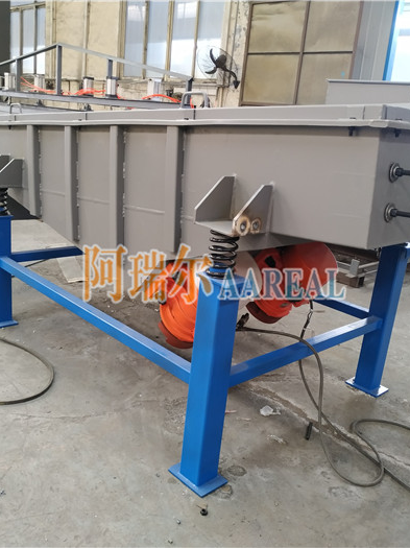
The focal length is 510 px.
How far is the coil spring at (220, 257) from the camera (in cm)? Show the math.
Endpoints: (224, 234), (220, 279)
Actual size ≈ 15.4 cm
Apparent size = √((224 − 220)² + (279 − 234)²) = 45 px
Depth = focal length × actual size ÷ apparent size = 510 × 15.4 ÷ 45 = 174.5 cm
